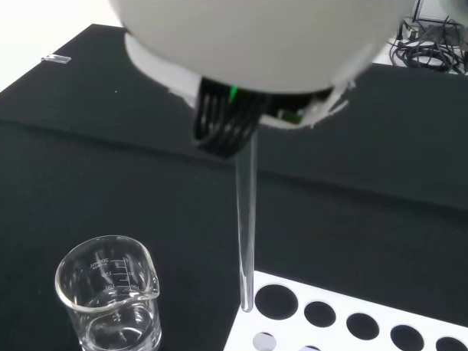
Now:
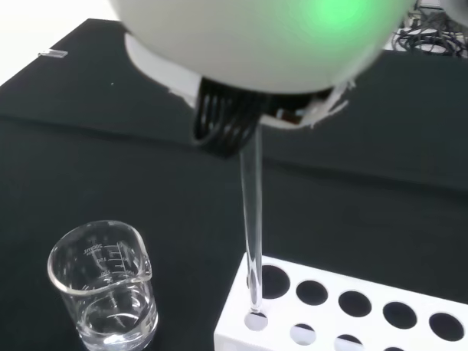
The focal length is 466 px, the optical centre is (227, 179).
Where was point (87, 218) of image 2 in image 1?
[90, 228]
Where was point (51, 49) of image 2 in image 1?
[54, 54]
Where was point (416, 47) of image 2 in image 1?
[413, 59]
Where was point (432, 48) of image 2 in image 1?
[429, 61]
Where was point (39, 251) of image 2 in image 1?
[41, 261]
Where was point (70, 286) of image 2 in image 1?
[75, 300]
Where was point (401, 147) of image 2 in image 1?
[404, 164]
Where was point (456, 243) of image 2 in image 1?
[458, 263]
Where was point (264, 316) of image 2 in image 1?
[272, 336]
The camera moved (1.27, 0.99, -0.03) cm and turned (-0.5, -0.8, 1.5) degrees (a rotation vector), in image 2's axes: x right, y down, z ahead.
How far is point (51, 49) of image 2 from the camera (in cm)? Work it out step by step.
In image 1: (54, 54)
Lens distortion: small
Without the rotation = (54, 54) rotated by (0.5, 0.8, -1.5) degrees = (58, 55)
Shift in x = 58 - 51 = 7 px, too small to triangulate
Depth by eye ≈ 82.6 cm
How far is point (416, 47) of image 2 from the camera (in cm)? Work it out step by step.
In image 1: (413, 59)
Lens distortion: small
Without the rotation = (413, 59) rotated by (0.5, 0.8, -1.5) degrees = (418, 49)
Shift in x = 418 - 416 = 2 px, too small to triangulate
Depth by eye ≈ 258.4 cm
